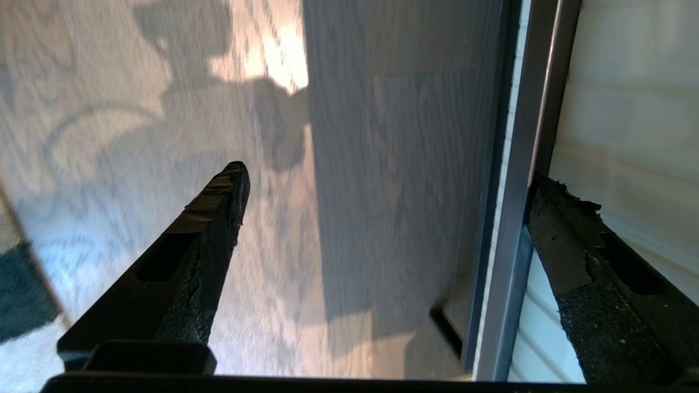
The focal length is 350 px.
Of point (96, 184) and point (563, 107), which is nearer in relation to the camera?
point (563, 107)

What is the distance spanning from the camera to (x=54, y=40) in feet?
0.950

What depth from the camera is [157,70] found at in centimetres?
31.6

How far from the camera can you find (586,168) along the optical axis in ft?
0.698

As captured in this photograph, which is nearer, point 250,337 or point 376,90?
point 376,90

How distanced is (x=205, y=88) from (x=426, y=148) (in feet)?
0.791

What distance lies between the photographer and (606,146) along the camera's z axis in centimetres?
19.8

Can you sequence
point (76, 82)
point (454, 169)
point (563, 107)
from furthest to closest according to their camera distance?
point (454, 169) > point (76, 82) > point (563, 107)

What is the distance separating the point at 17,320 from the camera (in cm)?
36.4

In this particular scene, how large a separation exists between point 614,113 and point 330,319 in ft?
1.275

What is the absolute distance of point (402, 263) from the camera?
1.514ft

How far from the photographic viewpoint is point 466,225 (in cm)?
45.8

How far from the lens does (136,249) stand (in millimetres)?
371

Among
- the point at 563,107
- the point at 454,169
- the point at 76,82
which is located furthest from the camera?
the point at 454,169

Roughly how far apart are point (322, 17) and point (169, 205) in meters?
0.244

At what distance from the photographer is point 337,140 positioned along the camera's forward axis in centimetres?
37.8

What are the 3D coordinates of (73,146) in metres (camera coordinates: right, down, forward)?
(-0.257, -0.050, 0.321)

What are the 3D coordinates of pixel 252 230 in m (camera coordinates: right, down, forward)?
(-0.111, 0.034, 0.395)

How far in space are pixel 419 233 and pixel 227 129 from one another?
0.849 ft

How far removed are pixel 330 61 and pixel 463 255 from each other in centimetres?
30.6

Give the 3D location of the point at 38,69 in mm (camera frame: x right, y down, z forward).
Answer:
(-266, -111, 294)

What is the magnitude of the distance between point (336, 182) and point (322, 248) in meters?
0.086
